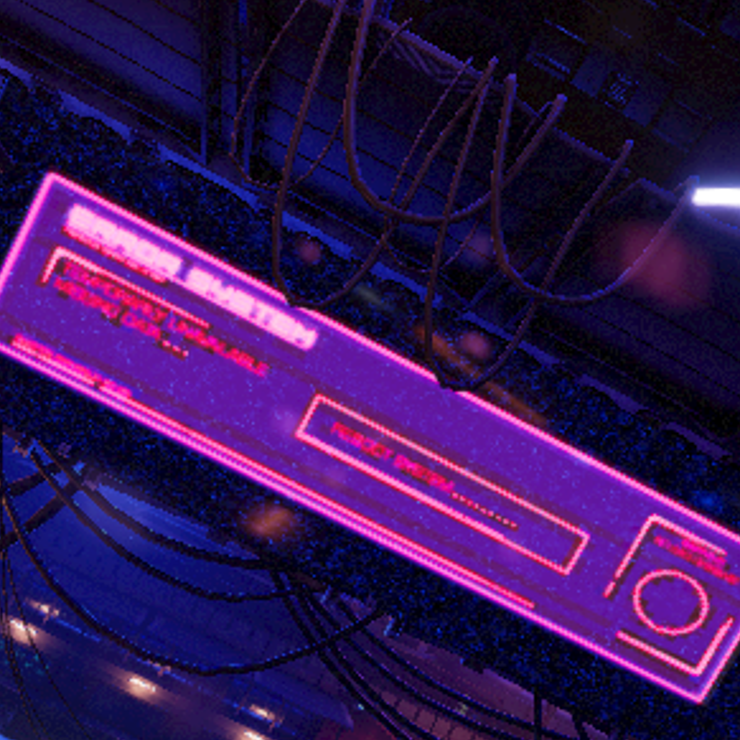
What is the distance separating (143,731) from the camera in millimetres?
33070

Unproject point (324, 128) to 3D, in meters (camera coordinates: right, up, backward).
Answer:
(-0.55, 2.95, -10.03)

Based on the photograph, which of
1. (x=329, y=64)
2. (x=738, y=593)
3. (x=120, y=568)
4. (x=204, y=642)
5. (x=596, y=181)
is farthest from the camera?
(x=120, y=568)

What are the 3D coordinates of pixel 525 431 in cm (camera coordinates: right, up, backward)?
(228, -90, -1181)

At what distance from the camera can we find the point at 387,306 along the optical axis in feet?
38.0

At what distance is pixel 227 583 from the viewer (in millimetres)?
34873

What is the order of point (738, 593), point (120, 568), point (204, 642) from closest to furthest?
point (738, 593) < point (204, 642) < point (120, 568)

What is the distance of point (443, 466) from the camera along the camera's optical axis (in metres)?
11.9

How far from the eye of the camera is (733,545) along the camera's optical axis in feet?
39.4

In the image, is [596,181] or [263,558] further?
[263,558]

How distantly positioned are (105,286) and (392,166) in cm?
446

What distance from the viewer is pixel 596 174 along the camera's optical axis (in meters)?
7.83

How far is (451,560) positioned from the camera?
39.6ft

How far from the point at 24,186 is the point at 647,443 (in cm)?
955

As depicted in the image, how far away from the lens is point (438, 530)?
12000mm

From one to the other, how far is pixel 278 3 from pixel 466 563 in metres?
7.98

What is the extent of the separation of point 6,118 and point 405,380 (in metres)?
6.54

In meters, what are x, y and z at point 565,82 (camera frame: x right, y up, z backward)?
(17.17, 25.03, -70.75)

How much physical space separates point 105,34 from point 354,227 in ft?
13.1

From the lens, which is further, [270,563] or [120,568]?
[120,568]

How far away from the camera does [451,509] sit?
1196cm

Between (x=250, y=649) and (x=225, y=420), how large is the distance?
24178 millimetres
